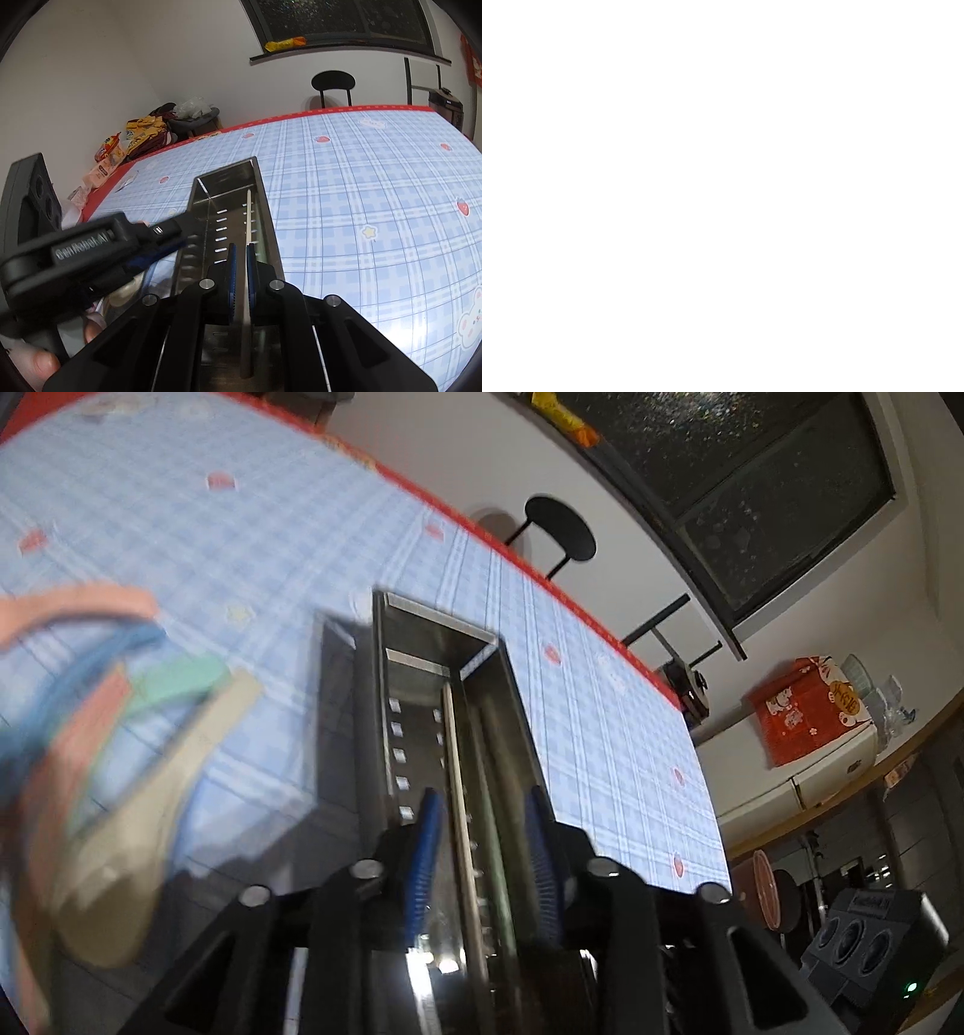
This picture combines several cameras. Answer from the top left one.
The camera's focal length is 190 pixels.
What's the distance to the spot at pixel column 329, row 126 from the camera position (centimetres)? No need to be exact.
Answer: 34
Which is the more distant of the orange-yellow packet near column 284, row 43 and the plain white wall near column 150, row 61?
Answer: plain white wall
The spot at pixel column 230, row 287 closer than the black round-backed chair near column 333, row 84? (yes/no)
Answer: yes
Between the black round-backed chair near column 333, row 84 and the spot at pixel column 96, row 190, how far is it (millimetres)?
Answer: 1293
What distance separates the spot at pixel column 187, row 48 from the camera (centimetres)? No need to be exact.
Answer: 90
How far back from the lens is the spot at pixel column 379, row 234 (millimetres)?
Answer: 146
